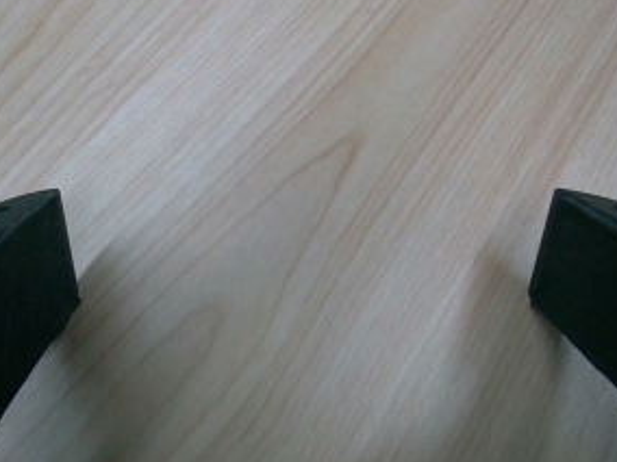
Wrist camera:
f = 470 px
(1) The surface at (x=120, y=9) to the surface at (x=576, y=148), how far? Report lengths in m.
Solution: Approximately 0.121 m.
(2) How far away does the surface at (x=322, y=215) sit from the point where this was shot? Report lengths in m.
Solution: Approximately 0.107 m.
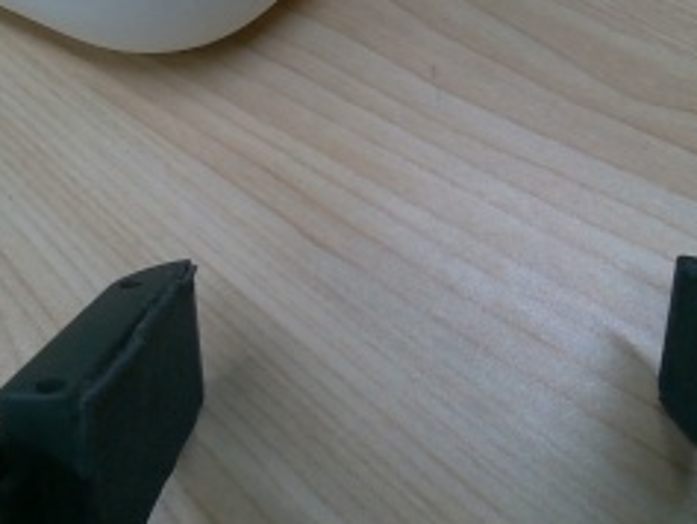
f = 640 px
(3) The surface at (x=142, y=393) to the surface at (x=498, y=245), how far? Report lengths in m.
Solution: Approximately 0.075 m.
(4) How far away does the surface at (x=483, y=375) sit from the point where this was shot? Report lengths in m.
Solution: Approximately 0.112 m.
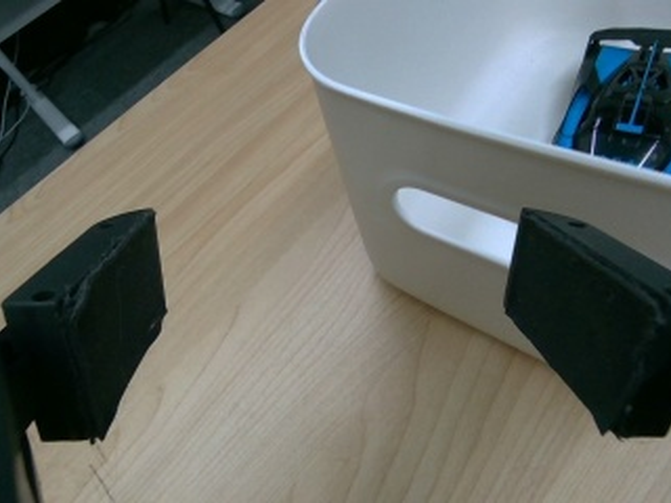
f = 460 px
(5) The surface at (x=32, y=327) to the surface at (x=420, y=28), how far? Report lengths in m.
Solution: Approximately 0.240 m.
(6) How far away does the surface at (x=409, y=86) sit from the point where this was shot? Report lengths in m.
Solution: Approximately 0.252 m.
